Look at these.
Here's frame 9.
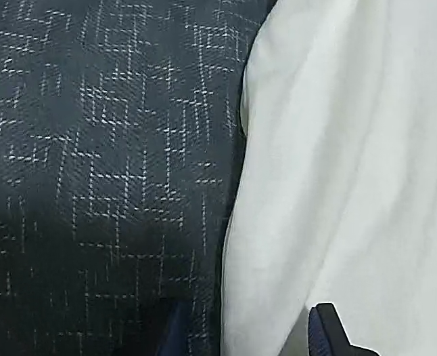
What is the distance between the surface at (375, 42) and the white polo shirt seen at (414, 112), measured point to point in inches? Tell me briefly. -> roughly 1.6 inches
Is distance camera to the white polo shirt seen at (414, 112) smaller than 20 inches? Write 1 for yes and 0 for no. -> 1
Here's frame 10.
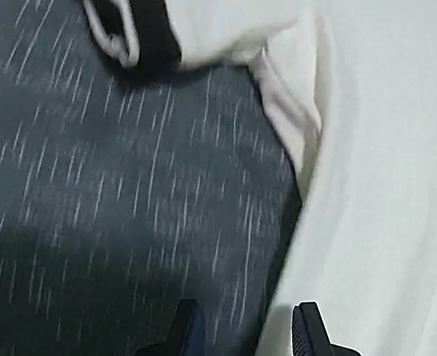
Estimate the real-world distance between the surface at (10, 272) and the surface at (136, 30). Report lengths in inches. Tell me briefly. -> Just about 3.1 inches.
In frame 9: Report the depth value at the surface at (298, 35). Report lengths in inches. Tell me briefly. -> 6.0 inches from the camera.
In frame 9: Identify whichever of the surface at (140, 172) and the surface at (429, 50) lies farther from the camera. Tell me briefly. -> The farther one is the surface at (429, 50).
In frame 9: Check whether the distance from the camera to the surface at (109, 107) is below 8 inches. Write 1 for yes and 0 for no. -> 1
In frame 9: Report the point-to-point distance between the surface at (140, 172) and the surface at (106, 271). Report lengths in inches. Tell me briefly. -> I get 1.2 inches.
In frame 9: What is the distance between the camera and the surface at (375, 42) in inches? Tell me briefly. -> It's 6.7 inches away.
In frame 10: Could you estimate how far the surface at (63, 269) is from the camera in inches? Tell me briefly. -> 4.6 inches.
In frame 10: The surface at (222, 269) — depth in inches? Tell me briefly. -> Maybe 5.4 inches.
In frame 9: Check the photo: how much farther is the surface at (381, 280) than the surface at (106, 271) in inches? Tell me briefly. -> 1.6 inches.
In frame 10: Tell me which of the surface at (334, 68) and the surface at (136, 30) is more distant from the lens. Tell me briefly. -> My answer is the surface at (334, 68).
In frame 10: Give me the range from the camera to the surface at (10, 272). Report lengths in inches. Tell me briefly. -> Approximately 4.3 inches.
